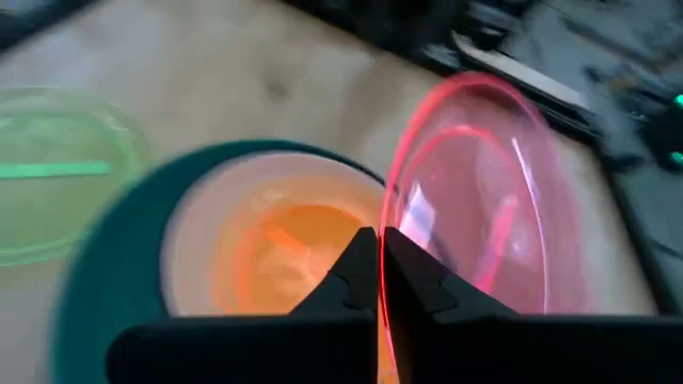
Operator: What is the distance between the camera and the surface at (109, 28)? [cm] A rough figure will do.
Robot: 36cm.
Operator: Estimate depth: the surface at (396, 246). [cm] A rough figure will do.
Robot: 9cm.
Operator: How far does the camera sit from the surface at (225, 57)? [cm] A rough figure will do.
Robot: 40cm.
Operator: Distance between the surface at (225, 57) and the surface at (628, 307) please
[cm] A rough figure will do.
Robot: 53cm.
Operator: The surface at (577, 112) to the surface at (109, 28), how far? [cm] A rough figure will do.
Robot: 69cm.
